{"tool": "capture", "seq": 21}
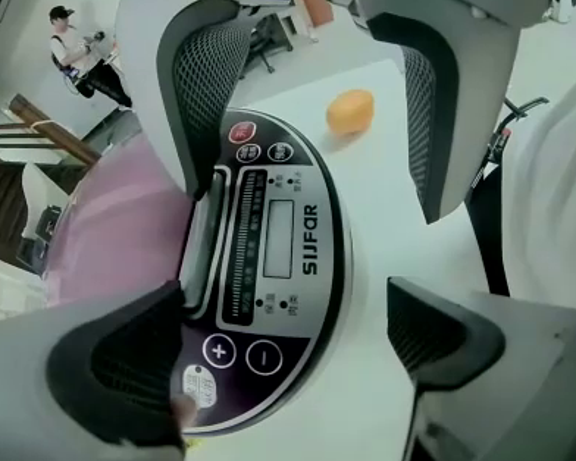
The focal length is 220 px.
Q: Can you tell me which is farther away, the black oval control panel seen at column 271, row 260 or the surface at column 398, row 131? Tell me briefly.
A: The surface at column 398, row 131, by depth.
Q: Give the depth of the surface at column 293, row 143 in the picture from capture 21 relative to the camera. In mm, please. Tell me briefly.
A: Around 131 mm.
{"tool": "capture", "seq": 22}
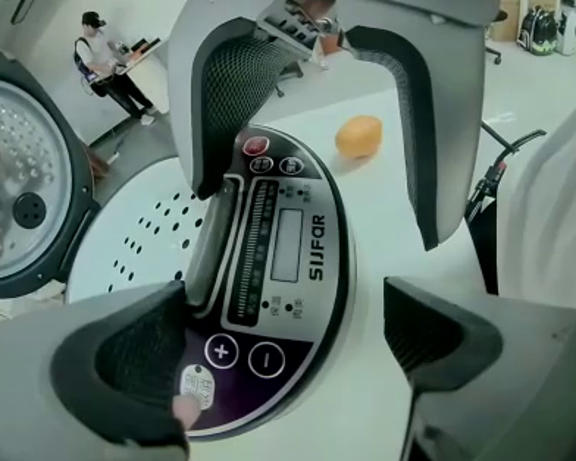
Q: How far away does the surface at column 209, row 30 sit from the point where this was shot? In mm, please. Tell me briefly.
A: 75 mm or so.
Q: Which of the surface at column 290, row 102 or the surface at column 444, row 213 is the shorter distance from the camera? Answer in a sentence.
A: I'd say the surface at column 444, row 213.
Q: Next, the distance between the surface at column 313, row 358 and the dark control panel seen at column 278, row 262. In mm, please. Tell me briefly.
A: Approximately 47 mm.
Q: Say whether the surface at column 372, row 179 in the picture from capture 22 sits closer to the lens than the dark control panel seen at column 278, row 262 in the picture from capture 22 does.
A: no
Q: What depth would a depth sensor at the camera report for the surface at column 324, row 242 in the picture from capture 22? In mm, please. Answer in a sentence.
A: The depth is 116 mm.
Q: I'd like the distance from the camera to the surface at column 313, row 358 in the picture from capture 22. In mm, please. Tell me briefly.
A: 96 mm from the camera.
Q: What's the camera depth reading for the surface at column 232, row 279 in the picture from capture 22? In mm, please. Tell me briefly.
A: About 110 mm from the camera.
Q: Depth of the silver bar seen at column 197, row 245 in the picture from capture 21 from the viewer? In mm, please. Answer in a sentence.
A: Its depth is about 113 mm.
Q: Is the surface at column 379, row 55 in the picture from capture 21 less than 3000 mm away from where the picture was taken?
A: yes
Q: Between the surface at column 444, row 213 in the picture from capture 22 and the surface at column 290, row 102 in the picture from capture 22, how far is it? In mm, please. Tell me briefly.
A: Approximately 2129 mm.
